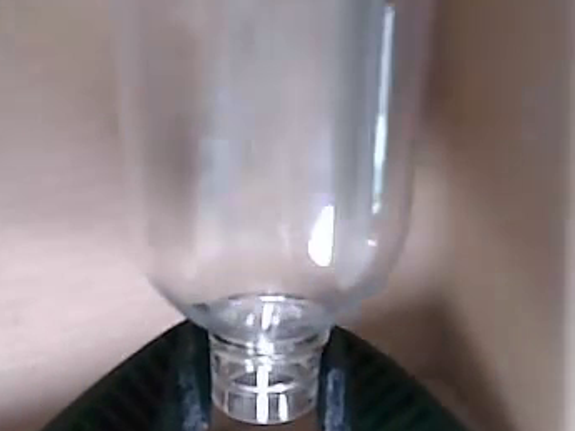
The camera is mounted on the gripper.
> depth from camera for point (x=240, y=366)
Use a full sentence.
The estimated depth of point (x=240, y=366) from the camera is 5.2 in.
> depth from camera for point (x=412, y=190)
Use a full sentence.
The estimated depth of point (x=412, y=190) from the camera is 6.2 in.
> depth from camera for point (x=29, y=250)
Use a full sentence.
The estimated depth of point (x=29, y=250) from the camera is 5.7 in.
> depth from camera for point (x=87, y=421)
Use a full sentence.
The estimated depth of point (x=87, y=421) from the camera is 4.1 in.
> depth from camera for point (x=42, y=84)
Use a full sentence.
The estimated depth of point (x=42, y=84) from the camera is 5.4 in.
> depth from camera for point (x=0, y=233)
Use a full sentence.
The estimated depth of point (x=0, y=233) from the camera is 5.6 in.
